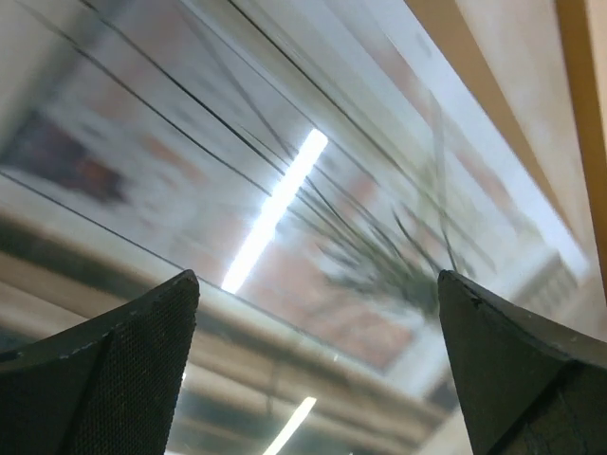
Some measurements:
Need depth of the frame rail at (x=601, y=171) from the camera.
10.6 inches

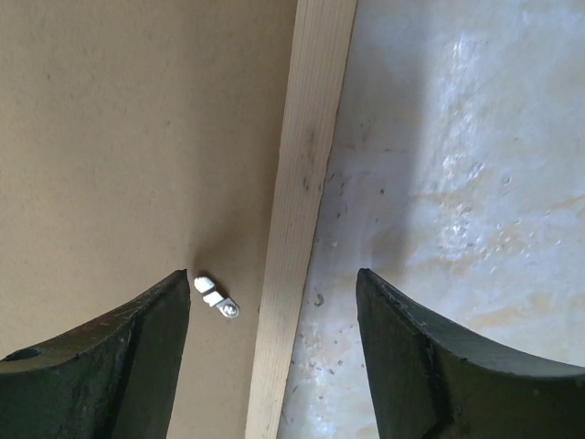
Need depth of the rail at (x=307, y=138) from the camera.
5.4 inches

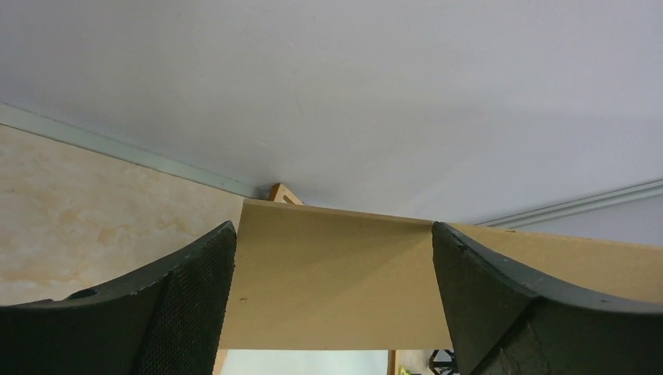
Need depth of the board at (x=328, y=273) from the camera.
7.0 inches

